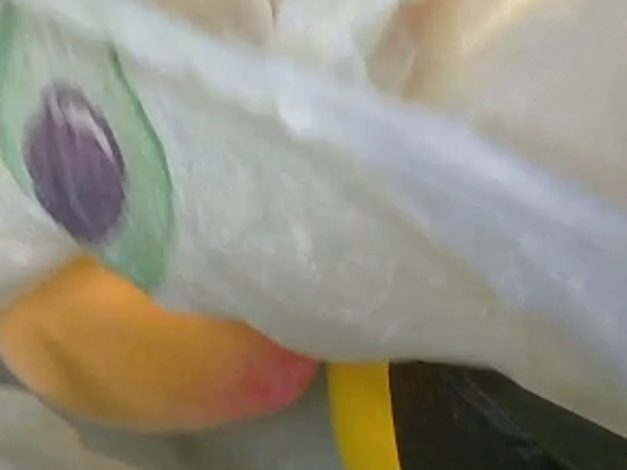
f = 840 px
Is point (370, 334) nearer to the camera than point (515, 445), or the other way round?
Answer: Should be point (515, 445).
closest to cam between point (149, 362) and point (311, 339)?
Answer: The closer one is point (311, 339).
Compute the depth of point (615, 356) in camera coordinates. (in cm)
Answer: Depth: 13.4 cm.
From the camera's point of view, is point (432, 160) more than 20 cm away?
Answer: Nope.
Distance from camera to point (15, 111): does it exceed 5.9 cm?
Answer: Yep.
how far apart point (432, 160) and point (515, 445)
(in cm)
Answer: Best guess: 4.8 cm.
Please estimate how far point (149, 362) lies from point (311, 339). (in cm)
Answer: That's roughly 4.6 cm.
